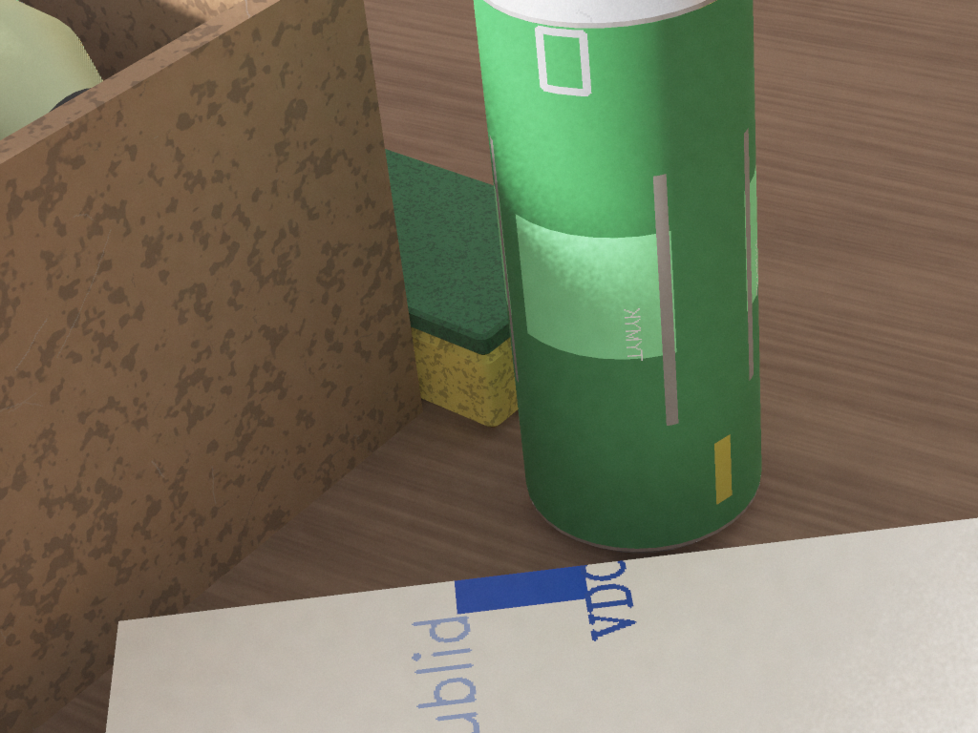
Between the spot at pixel (931, 629) and the spot at pixel (918, 499), the one that comes first in depth is the spot at pixel (931, 629).
From the look of it, the spot at pixel (138, 619) is 0.40 m from the camera.
From the lens, the spot at pixel (466, 340) is about 0.46 m away.
From the look of it, the spot at pixel (765, 307) is 0.50 m from the camera.
From the viewpoint of this photo, the spot at pixel (460, 674) is 0.38 m away.
Relative to the camera, the spot at pixel (10, 160) sits at a depth of 0.36 m.
